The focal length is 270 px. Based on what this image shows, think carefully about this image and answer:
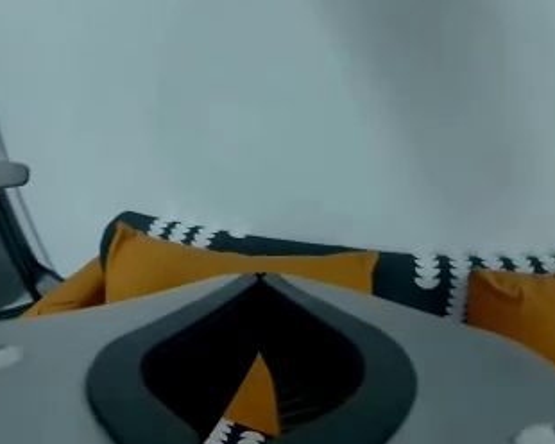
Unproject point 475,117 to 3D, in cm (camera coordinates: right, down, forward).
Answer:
(24.6, -11.6, 27.4)

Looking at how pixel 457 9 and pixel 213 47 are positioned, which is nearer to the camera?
pixel 457 9

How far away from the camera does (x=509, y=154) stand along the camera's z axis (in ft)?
0.920

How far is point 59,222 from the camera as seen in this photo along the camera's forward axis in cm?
69.5

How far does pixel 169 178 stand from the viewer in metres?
0.473

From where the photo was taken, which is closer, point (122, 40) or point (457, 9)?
point (457, 9)

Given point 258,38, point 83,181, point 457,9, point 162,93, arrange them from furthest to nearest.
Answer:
1. point 83,181
2. point 162,93
3. point 258,38
4. point 457,9

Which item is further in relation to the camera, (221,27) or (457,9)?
(221,27)

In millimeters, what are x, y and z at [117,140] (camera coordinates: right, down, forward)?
(-319, -150, 469)

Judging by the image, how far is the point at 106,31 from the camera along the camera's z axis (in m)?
0.349

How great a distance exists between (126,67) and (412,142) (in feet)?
1.559

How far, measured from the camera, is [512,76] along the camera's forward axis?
0.764 feet

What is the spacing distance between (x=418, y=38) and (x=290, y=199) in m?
0.283

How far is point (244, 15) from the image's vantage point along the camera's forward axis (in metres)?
0.287

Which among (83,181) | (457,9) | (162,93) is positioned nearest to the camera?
(457,9)

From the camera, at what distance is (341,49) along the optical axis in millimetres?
280

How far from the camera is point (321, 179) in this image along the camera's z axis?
38.2 cm

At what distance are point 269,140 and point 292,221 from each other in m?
0.137

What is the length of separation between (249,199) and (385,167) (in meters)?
0.217

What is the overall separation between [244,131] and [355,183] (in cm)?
17.7

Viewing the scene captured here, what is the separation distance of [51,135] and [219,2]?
0.550 meters

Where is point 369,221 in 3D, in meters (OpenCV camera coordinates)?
(0.136, 0.002, 0.394)

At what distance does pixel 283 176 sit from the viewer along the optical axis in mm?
398
